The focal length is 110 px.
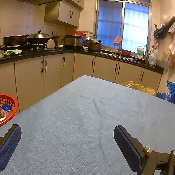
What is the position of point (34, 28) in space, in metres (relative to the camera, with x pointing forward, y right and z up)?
(1.411, -0.780, 0.930)

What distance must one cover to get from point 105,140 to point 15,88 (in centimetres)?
93.3

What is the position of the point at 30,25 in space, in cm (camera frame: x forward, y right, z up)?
(132.9, -80.0, 95.7)

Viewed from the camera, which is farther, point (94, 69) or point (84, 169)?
point (94, 69)

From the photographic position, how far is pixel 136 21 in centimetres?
184.4

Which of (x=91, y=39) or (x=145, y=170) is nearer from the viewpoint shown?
(x=145, y=170)

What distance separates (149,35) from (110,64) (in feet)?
3.613

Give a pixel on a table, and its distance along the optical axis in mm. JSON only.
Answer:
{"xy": [78, 131], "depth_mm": 258}

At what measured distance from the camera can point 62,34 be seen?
2.144 meters

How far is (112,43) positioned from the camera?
85.38 inches

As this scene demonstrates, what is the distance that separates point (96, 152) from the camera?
20.7 cm

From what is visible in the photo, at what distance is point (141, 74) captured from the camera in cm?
150.7

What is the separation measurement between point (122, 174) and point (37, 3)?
1940 mm

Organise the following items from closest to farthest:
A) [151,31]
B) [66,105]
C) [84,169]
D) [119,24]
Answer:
1. [84,169]
2. [66,105]
3. [151,31]
4. [119,24]

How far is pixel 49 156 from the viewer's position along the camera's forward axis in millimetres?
174

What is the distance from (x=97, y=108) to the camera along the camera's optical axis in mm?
369

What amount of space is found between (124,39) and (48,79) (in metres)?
1.705

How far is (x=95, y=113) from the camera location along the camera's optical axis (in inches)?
13.39
